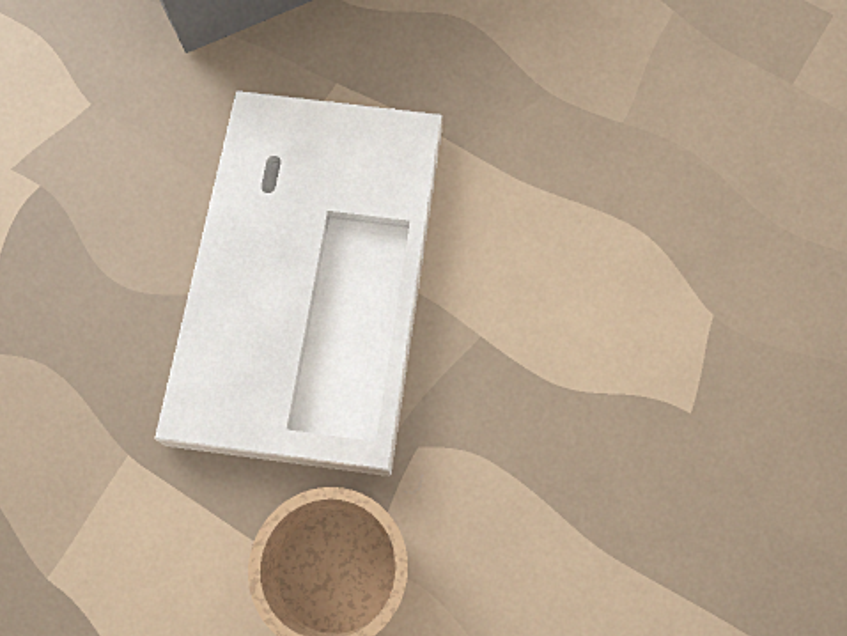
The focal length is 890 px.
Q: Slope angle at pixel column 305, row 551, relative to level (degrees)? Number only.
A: 0
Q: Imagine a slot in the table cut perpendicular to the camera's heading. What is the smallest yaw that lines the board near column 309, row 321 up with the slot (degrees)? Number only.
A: 82
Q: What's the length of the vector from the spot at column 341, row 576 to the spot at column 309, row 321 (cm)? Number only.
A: 8.2
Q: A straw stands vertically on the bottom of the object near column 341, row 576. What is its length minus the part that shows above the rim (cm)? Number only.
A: 2.3
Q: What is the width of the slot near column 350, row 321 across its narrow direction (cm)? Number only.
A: 2.8
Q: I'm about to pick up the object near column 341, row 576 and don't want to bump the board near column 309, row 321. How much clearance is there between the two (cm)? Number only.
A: 1.0
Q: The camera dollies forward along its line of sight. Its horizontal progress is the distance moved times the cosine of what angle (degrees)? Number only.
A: 72
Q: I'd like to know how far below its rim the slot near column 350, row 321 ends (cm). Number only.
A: 0.6
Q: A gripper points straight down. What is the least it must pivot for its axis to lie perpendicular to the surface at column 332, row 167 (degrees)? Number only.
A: 0
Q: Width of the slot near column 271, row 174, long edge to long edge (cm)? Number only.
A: 0.5
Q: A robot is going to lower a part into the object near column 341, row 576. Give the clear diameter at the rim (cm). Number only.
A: 3.8
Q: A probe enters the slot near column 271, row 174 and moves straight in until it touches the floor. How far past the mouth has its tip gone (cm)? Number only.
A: 1.0
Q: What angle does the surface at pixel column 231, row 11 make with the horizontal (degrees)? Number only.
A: 90
